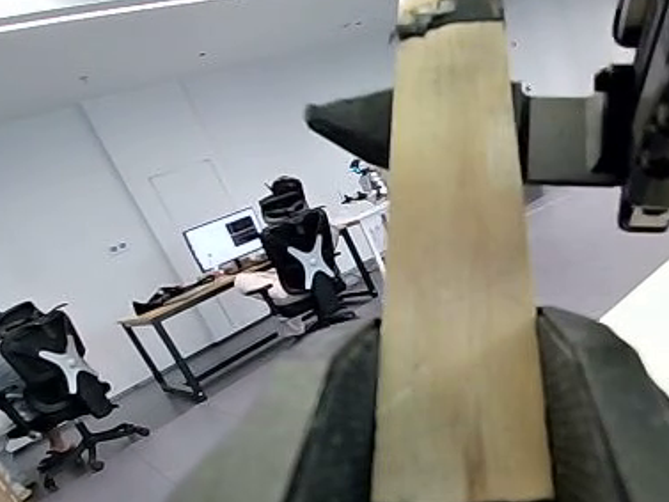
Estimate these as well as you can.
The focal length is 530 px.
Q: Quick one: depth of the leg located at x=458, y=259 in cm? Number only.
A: 9.5
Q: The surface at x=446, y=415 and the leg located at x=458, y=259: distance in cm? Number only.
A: 2.9
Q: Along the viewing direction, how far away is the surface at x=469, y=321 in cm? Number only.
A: 8.8
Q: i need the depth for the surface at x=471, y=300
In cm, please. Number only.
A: 9.0
